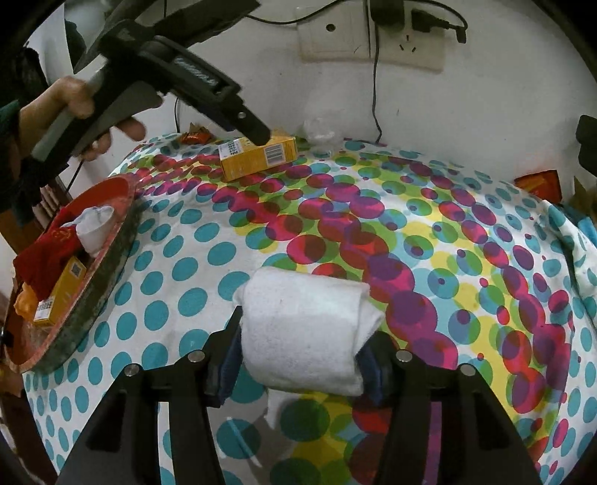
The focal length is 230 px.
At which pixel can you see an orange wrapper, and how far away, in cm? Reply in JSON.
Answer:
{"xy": [194, 138], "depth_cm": 34.8}

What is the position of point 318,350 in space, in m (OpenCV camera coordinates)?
(0.008, 0.036, 0.081)

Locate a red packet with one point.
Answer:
(540, 184)

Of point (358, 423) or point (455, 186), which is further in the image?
point (455, 186)

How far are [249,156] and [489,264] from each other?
0.251 m

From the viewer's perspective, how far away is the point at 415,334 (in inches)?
4.49

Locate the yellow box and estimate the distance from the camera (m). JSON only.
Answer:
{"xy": [262, 156], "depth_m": 0.235}

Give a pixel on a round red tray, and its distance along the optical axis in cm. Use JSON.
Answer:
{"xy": [115, 233], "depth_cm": 15.7}

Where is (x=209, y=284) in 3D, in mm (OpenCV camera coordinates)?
(-63, 22, 156)

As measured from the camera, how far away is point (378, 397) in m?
0.064

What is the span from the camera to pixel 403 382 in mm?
62

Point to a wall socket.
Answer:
(372, 34)

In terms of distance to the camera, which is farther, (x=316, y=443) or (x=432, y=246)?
(x=432, y=246)

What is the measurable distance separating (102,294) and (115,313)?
2.5 cm

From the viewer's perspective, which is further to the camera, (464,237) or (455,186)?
(455,186)

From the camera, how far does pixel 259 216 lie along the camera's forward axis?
19.6 cm

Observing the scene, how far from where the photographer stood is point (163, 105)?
1.102 feet

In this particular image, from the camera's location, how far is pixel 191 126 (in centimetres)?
34.8

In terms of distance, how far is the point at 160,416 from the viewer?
9.5 cm

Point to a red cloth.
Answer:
[49,243]

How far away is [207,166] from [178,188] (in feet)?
0.169

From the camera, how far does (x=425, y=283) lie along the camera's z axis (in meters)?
0.134

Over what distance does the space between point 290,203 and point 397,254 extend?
4.02 inches
